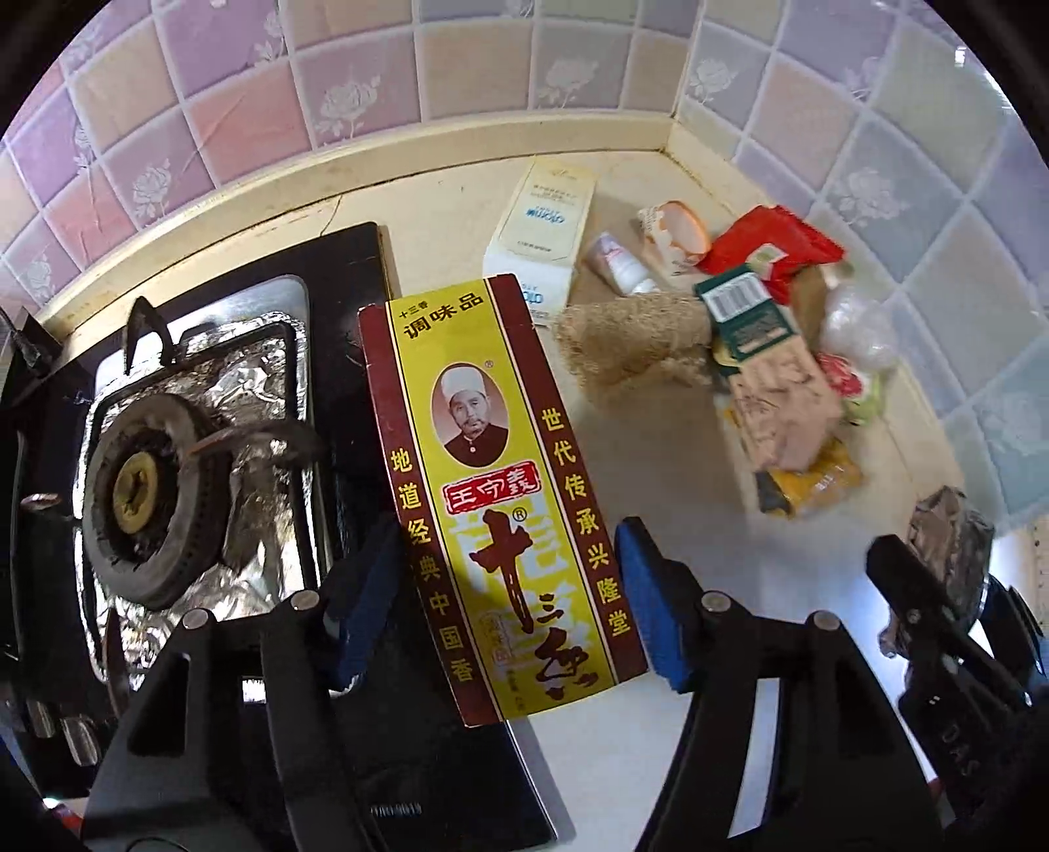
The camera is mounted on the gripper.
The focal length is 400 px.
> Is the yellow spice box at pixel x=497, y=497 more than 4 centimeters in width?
yes
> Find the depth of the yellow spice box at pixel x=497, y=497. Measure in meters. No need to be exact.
0.12 meters
